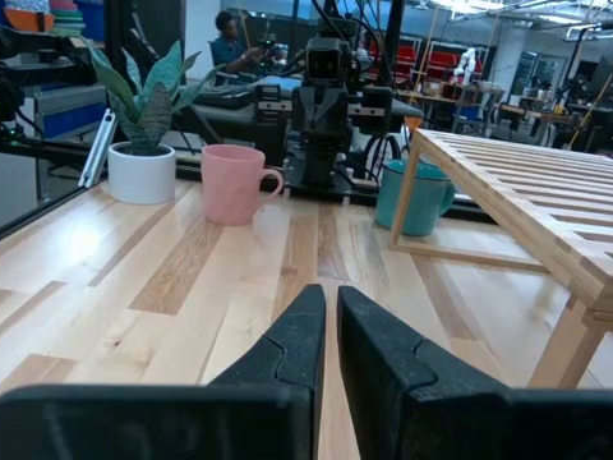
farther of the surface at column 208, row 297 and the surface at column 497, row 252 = the surface at column 497, row 252
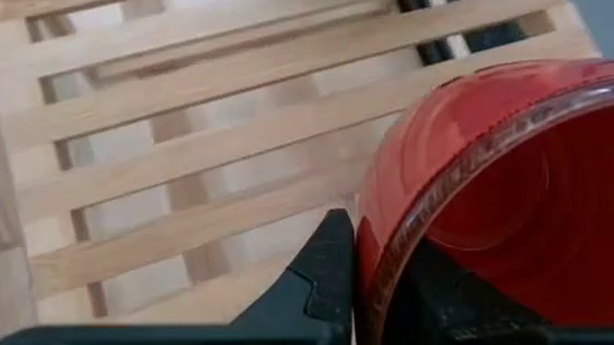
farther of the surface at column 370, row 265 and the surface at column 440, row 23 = the surface at column 440, row 23
